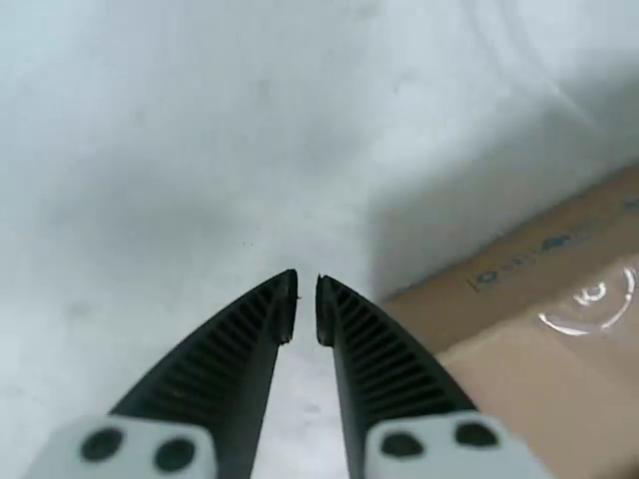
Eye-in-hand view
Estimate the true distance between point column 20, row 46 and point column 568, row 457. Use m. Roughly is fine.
About 0.28 metres.

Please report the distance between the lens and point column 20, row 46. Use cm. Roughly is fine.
About 14 centimetres.

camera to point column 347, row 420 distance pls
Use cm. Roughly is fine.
About 9 centimetres.

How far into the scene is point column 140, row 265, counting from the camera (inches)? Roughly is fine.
About 6 inches.

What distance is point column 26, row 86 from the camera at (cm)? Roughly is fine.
About 15 centimetres.

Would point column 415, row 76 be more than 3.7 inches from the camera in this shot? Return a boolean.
True

